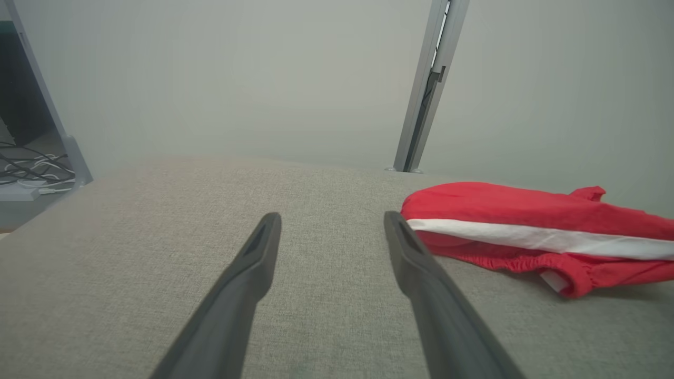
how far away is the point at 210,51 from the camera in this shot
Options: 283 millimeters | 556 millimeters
556 millimeters

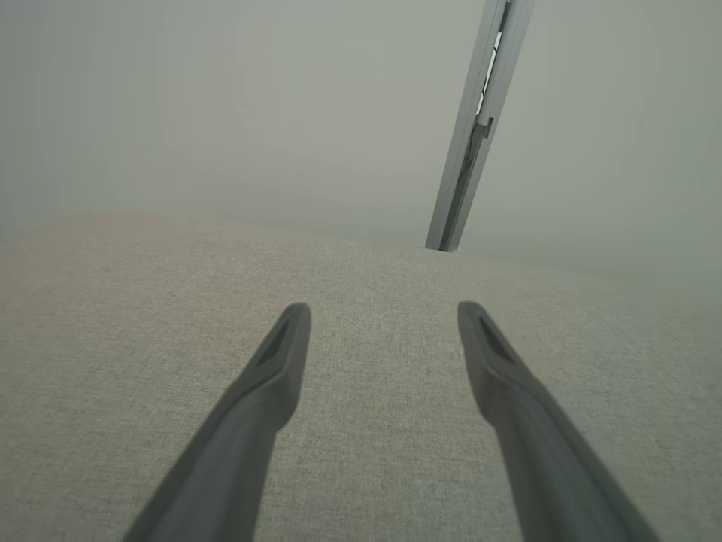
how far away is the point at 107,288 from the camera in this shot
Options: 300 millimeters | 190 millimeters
300 millimeters

